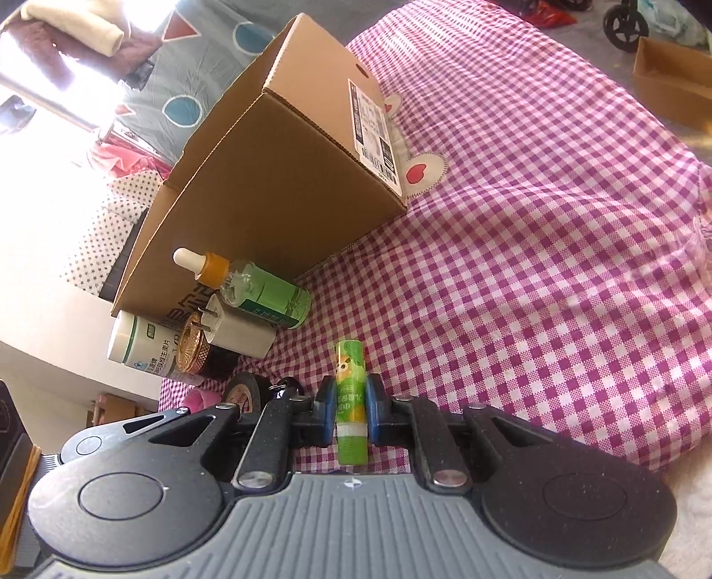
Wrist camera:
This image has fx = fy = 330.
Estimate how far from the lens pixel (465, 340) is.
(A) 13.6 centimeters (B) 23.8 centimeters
A
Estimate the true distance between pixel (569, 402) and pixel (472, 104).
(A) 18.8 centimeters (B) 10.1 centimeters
A
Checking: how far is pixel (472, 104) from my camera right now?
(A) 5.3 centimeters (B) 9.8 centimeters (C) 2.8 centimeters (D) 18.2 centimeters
D
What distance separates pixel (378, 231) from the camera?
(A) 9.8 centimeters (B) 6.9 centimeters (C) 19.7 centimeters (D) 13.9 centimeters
C
